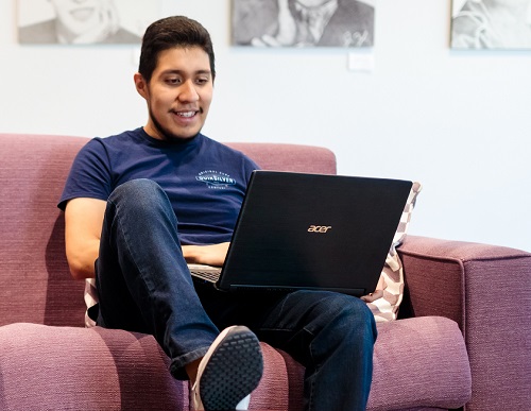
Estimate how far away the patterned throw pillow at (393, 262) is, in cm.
211.9
